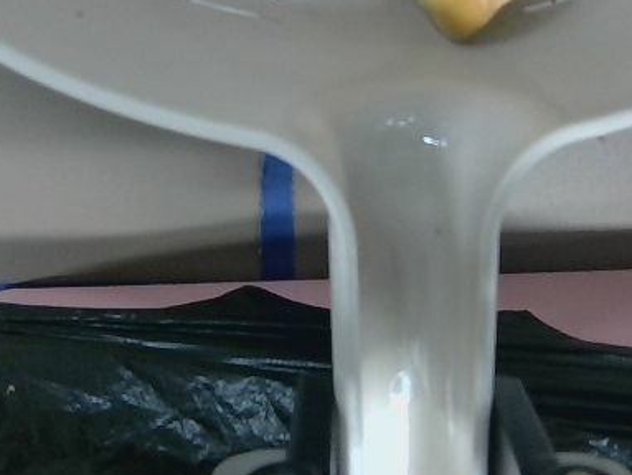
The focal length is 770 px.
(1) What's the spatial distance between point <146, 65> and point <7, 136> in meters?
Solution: about 0.094 meters
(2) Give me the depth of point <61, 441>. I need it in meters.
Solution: about 0.186 meters
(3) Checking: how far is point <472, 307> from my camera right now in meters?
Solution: about 0.139 meters
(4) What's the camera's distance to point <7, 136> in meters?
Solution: about 0.221 meters
